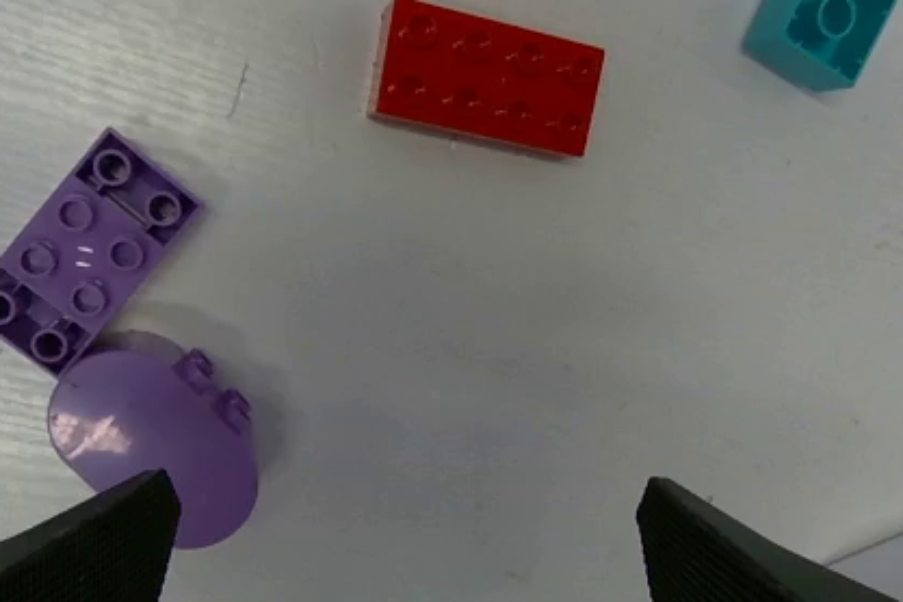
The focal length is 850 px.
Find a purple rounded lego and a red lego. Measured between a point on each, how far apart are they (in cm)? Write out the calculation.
Purple rounded lego: pixel (159, 442), depth ≈ 22.9 cm
Red lego: pixel (486, 76), depth ≈ 23.6 cm
Difference in the image plane ≈ 13.5 cm
Depth difference = 23.6 − 22.9 = 0.7 cm
Straight-line distance = √(difference in the image plane² + depth difference²) = √(13.5² + 0.7²) = 13.5 cm
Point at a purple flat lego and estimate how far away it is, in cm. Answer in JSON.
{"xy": [83, 247], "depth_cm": 22.5}
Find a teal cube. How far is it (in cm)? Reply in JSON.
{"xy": [821, 14], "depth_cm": 25.2}
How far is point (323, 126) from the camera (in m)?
0.25
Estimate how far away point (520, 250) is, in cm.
26.8
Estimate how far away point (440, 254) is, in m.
0.26
